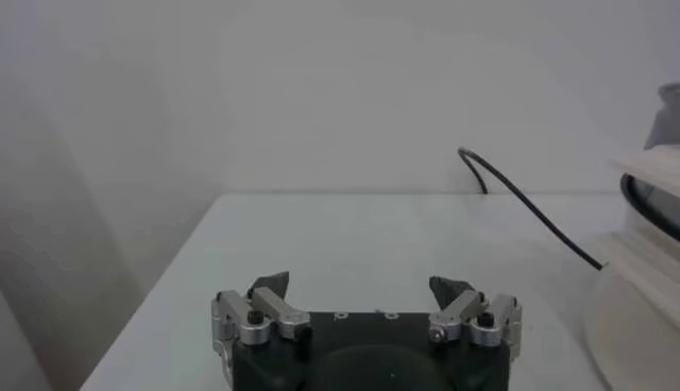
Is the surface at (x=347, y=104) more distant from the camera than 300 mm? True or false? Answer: true
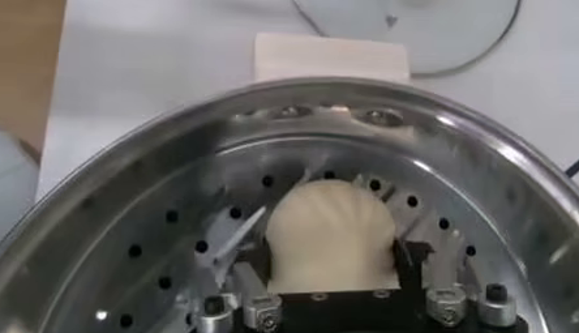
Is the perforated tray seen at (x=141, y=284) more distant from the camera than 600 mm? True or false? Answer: false
